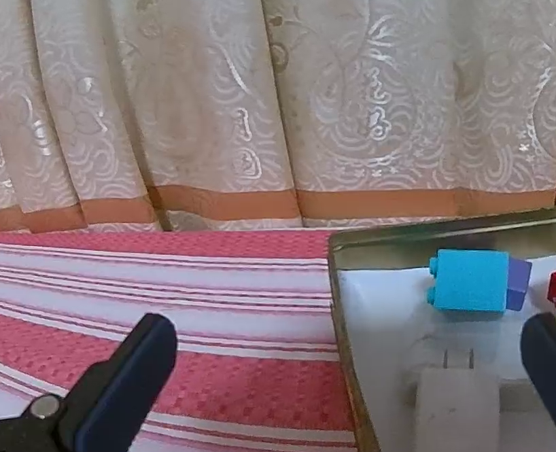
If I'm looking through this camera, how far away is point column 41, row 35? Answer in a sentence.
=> Looking through the camera, point column 41, row 35 is about 326 millimetres away.
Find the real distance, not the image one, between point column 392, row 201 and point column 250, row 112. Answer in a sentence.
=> As the crow flies, point column 392, row 201 to point column 250, row 112 is 159 millimetres.
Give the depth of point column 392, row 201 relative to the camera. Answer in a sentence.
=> Along the camera's viewing axis, point column 392, row 201 is 391 millimetres out.
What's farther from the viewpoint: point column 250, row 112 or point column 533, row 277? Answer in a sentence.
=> Comparing how far point column 250, row 112 and point column 533, row 277 are from the camera, the farther is point column 250, row 112.
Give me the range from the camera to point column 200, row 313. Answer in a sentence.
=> From where the picture was taken, point column 200, row 313 is about 299 millimetres away.
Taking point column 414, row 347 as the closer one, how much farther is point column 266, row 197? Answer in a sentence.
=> Behind point column 414, row 347, at a greater camera distance, sits point column 266, row 197, by 172 millimetres.
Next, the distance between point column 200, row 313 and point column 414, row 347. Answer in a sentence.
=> In the real scene, point column 200, row 313 and point column 414, row 347 are separated by 154 millimetres, point to point.
